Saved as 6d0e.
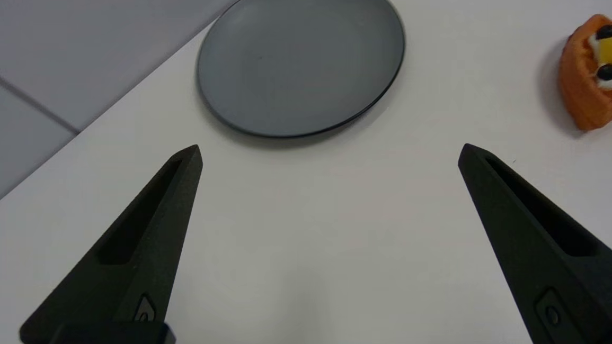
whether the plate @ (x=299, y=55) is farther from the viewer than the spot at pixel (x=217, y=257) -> Yes.
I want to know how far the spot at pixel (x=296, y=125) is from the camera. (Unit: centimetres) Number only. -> 33.8
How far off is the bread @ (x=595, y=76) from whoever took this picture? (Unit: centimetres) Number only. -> 27.4
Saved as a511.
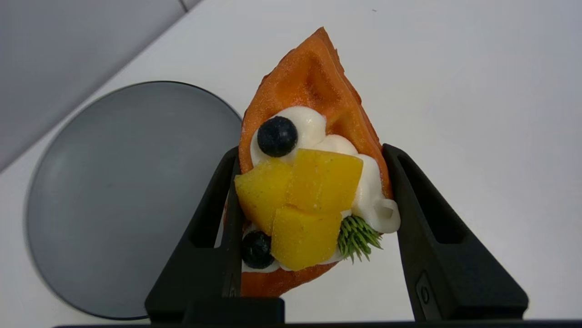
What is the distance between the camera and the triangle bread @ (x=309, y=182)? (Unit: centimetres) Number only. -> 9.2
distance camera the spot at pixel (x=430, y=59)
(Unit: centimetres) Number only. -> 31.3
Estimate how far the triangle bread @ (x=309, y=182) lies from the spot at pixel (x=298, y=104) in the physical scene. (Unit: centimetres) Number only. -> 3.7
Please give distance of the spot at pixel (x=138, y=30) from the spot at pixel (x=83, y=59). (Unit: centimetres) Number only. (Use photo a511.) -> 6.8
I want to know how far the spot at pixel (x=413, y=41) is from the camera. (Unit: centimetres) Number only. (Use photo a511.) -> 32.2
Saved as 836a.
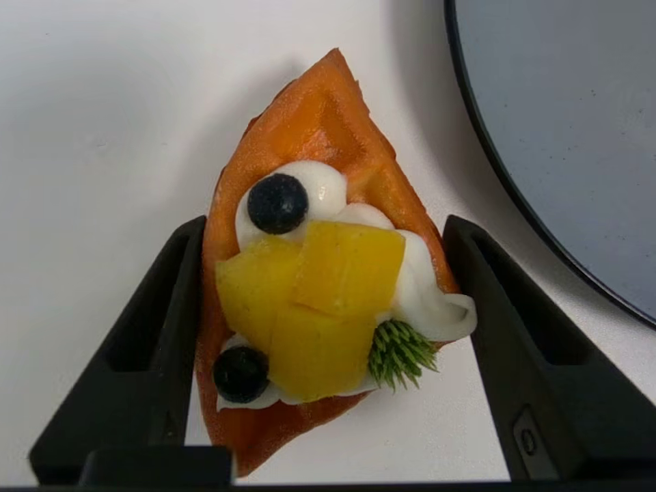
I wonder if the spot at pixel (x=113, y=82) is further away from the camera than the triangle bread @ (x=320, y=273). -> Yes.
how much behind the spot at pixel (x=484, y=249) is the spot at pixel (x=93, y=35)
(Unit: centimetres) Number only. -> 3.9
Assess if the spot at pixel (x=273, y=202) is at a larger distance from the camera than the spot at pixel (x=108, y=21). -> No.
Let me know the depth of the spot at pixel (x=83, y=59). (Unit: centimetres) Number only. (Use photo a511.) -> 30.7
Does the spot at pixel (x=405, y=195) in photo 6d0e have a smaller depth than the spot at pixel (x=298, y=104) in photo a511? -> No.
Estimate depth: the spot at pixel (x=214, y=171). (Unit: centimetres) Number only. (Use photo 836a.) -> 15.1
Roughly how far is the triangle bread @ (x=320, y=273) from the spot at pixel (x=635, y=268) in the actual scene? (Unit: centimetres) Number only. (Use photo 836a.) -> 10.2
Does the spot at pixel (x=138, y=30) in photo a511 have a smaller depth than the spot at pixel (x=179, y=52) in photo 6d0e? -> Yes.
